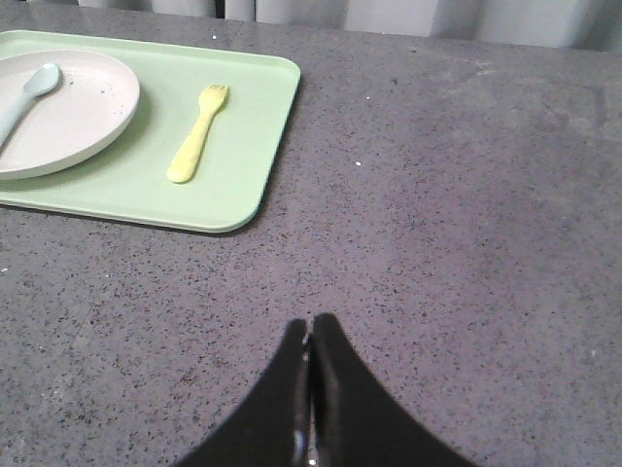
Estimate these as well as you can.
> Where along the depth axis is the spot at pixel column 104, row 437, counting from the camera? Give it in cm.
28.3cm
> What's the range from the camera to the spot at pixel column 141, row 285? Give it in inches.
13.9in
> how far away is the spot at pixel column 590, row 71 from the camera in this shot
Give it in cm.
57.3cm
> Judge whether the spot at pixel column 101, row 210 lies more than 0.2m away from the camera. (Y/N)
Y
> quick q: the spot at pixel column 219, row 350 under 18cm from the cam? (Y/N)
N
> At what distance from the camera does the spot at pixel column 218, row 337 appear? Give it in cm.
32.7cm
